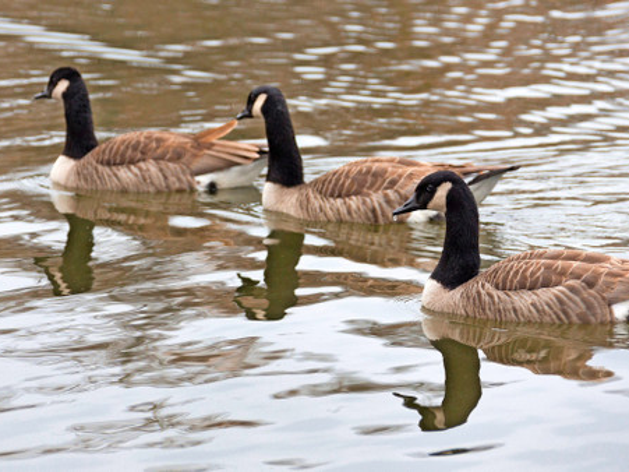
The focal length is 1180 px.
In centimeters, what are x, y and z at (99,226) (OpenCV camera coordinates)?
(-255, -11, 1412)

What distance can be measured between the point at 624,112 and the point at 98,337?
1100cm

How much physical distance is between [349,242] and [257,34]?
43.1 feet

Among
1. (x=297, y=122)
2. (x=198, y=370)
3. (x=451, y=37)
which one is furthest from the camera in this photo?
(x=451, y=37)

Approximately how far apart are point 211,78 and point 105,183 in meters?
6.43

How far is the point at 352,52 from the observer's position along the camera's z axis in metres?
23.5

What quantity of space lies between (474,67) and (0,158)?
366 inches

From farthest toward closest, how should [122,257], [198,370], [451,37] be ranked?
1. [451,37]
2. [122,257]
3. [198,370]

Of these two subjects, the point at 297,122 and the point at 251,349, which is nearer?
the point at 251,349

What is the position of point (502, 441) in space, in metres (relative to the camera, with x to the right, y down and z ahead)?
(1.22, 1.34, 7.62)

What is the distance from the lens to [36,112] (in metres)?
19.9

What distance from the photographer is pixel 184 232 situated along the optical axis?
1361cm

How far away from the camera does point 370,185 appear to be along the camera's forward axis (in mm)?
13611

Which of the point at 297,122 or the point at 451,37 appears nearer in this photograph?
the point at 297,122

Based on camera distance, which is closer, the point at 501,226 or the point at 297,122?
the point at 501,226

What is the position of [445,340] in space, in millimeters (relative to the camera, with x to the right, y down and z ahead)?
(1100, 872, 9867)

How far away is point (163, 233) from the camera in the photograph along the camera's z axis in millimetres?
13574

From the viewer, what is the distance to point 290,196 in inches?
564

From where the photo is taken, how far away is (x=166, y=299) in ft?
36.1

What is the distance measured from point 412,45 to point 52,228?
11.8 meters

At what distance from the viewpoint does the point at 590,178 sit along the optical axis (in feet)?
48.7

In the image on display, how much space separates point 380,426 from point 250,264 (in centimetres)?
464

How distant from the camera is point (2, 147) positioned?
17651 mm
